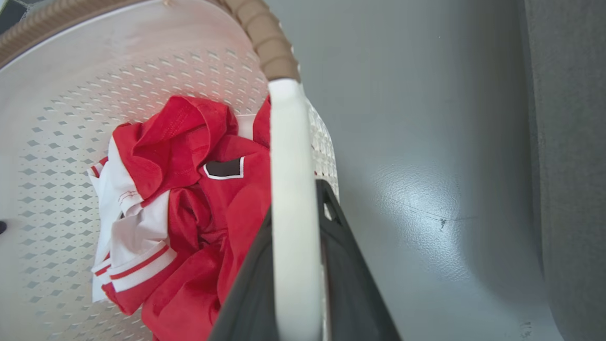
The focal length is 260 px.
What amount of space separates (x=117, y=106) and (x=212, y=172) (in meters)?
0.11

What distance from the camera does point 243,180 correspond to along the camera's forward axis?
17.8 cm

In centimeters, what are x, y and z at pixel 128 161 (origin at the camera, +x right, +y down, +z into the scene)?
(-13.9, -0.7, 19.7)

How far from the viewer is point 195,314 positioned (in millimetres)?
158

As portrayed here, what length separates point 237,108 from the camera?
0.21 meters

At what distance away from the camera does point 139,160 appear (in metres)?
0.20

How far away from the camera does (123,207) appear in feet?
0.64

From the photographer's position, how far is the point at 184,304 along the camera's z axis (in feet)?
0.52

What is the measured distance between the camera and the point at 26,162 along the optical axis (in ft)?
0.66

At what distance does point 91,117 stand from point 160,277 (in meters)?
0.15

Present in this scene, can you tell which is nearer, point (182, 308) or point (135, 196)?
point (182, 308)

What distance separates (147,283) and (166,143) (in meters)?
0.10

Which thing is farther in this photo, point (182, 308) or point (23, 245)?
point (23, 245)

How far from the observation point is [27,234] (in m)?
0.20

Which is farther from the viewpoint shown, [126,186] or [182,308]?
[126,186]

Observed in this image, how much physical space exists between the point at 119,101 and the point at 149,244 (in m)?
0.12

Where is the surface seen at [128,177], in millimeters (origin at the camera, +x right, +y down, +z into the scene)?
(-143, 6, 203)
